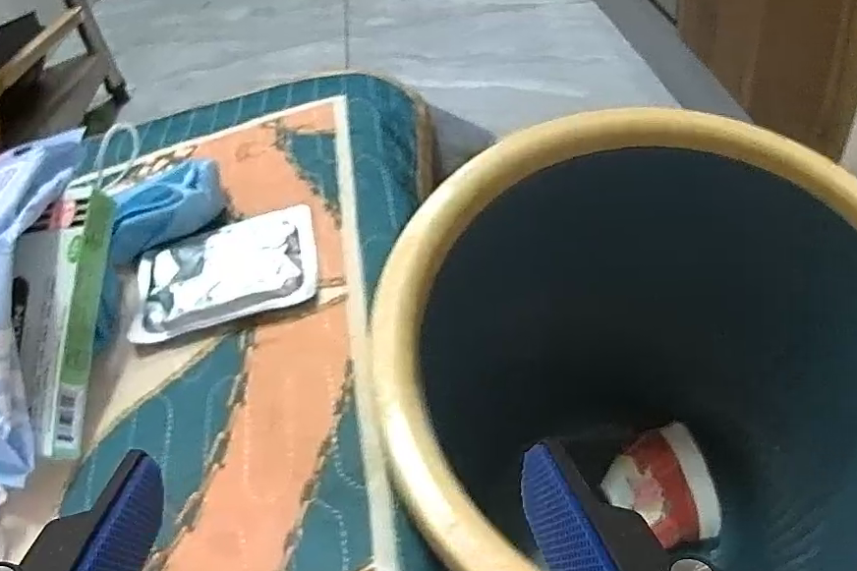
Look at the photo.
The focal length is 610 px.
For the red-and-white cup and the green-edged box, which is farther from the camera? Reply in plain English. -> In terms of distance to the camera, between the red-and-white cup and the green-edged box the larger belongs to the red-and-white cup.
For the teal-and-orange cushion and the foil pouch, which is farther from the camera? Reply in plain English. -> In terms of distance to the camera, between the teal-and-orange cushion and the foil pouch the larger belongs to the foil pouch.
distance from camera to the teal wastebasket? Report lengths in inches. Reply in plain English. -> The picture puts the teal wastebasket at a depth of 12.0 inches.
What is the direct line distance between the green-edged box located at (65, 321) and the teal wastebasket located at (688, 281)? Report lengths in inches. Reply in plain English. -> Going straight from the green-edged box to the teal wastebasket covers 12.7 inches.
